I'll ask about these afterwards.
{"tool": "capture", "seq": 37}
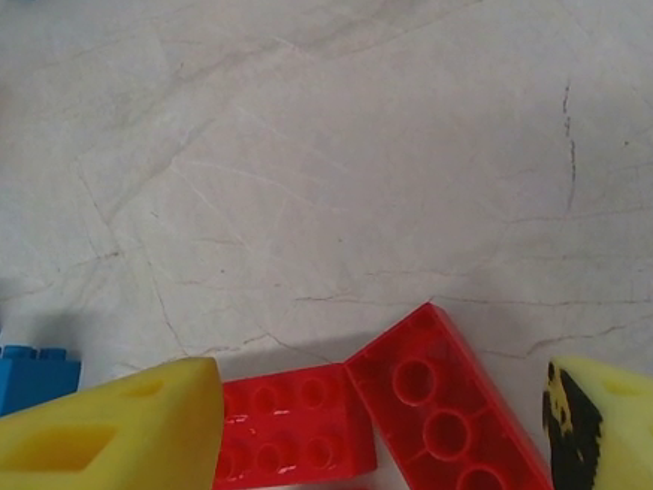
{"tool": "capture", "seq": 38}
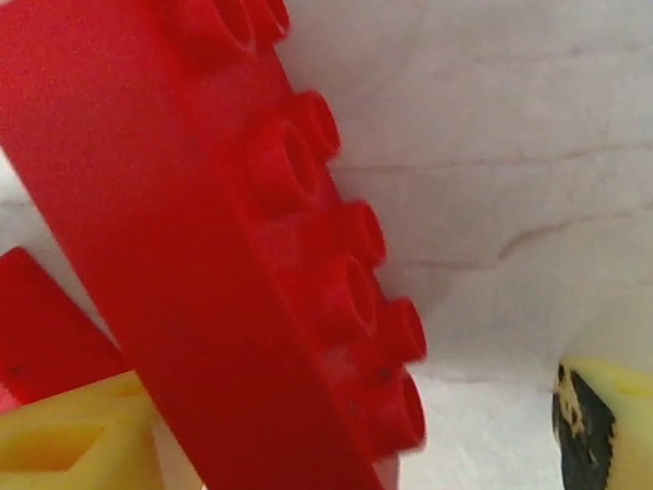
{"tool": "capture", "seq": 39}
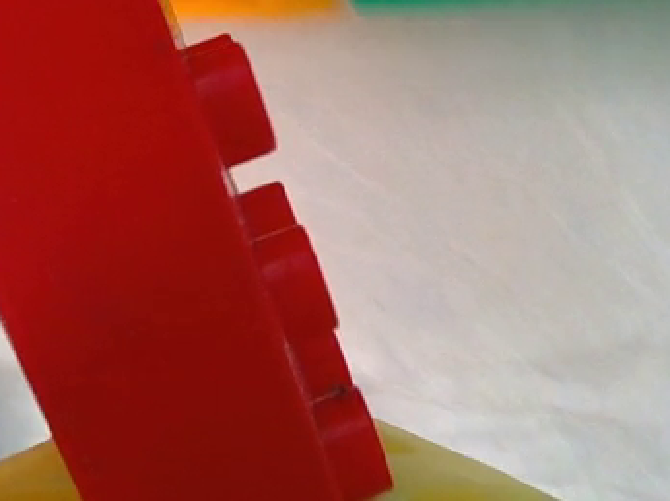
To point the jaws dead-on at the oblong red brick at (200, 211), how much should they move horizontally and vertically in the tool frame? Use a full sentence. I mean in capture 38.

In the plane perpendicular to the gripper's axis, the tool must move to align with the oblong red brick at (200, 211) by 0.017m to the left and 0.044m up.

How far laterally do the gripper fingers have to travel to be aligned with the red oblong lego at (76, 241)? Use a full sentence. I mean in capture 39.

Compared with the fingertips, the red oblong lego at (76, 241) sits off to the side by 0.012m to the left.

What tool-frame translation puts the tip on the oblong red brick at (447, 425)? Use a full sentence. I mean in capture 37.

The fingertips will meet the oblong red brick at (447, 425) after a gripper-frame move of 0.018m to the right, 0.059m down and 0.043m forward.

